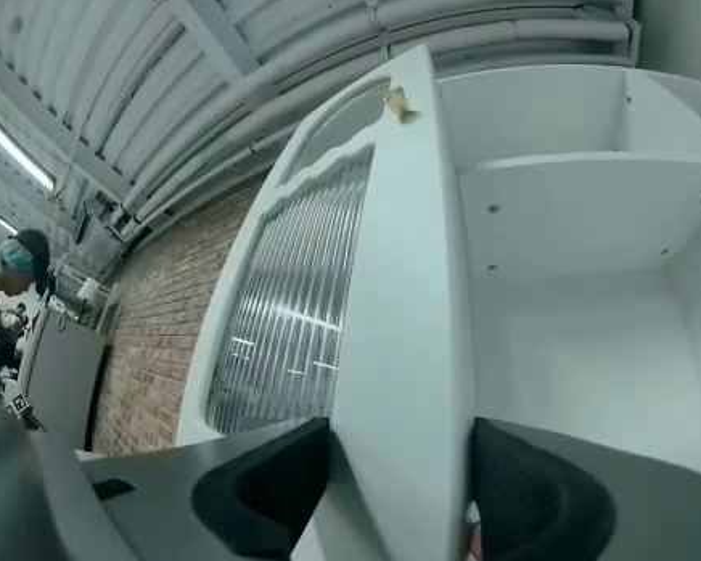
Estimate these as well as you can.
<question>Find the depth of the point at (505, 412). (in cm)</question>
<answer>28.5 cm</answer>
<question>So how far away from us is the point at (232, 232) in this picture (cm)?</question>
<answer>114.6 cm</answer>
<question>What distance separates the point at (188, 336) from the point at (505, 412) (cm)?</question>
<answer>108.1 cm</answer>
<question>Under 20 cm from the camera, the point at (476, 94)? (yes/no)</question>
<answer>no</answer>
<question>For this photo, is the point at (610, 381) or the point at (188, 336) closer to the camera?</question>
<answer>the point at (610, 381)</answer>
